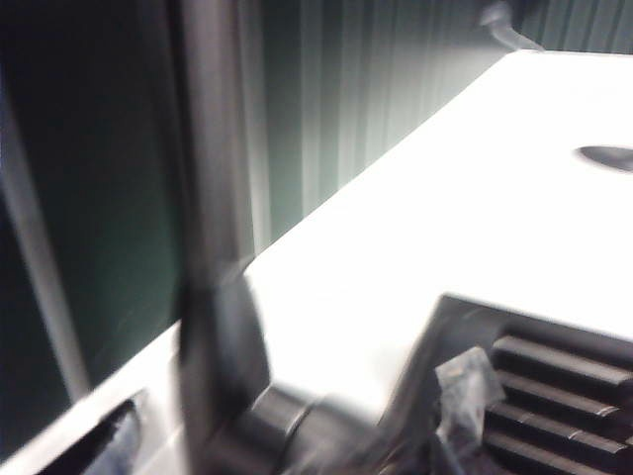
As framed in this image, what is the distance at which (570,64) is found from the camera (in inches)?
60.01

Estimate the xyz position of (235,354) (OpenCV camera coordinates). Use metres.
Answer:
(-0.032, 0.041, 0.161)

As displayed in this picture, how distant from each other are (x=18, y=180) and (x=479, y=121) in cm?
93.2

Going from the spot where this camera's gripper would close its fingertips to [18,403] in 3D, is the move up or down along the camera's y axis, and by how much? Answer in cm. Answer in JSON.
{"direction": "down", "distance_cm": 2.9}

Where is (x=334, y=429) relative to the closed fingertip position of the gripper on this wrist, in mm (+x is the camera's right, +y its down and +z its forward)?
(13, 29, 62)

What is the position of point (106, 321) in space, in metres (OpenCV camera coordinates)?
(-0.105, 0.040, 0.217)

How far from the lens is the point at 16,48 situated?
0.510ft

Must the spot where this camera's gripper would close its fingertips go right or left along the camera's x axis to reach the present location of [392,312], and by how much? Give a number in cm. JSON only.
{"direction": "right", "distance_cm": 6.5}

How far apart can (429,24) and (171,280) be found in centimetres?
53.7

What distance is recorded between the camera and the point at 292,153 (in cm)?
34.8

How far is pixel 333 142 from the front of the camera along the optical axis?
0.413 meters

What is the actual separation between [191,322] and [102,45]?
0.398 feet

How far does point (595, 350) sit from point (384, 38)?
35.4cm

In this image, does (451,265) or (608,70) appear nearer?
(451,265)

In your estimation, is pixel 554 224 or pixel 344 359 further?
pixel 554 224

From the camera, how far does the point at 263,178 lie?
0.318 meters

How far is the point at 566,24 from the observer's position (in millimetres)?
1575

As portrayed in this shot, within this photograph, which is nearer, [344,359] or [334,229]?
[344,359]

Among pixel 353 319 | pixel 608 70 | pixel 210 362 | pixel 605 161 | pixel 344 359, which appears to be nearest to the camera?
pixel 210 362

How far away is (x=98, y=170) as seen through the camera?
19.5 centimetres

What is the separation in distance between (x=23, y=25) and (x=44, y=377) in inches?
5.48

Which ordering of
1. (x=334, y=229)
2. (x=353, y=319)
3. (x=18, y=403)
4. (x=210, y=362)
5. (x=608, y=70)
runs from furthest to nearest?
(x=608, y=70) → (x=334, y=229) → (x=353, y=319) → (x=18, y=403) → (x=210, y=362)

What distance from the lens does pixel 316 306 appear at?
37.6 cm

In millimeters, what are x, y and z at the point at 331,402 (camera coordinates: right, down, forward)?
(3, 63, 173)

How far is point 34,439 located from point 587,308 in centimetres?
39.5

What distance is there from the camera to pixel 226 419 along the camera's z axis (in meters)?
0.167

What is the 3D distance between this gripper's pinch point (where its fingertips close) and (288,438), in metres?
0.071
